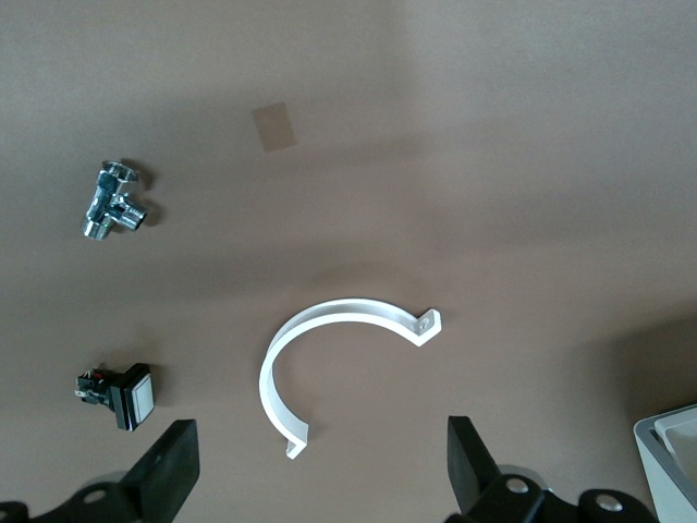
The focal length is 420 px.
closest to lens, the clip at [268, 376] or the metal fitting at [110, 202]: metal fitting
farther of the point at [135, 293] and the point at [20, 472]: point at [20, 472]
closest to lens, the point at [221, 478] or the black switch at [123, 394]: black switch at [123, 394]
